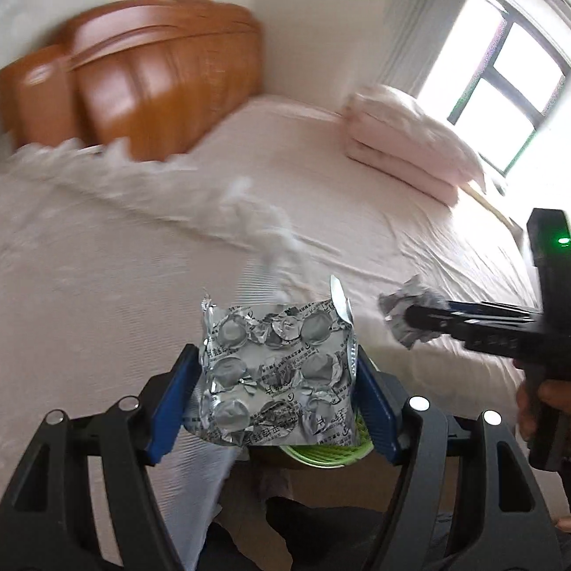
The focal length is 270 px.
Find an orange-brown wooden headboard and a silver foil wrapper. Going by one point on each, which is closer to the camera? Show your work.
Orange-brown wooden headboard: pixel (151, 72), depth: about 48.9 cm
Silver foil wrapper: pixel (278, 377), depth: about 10.3 cm
Compare the depths: 10.3 < 48.9
Closer: silver foil wrapper
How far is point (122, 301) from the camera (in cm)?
21.1
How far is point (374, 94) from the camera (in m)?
0.932
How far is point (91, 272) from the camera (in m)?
0.217
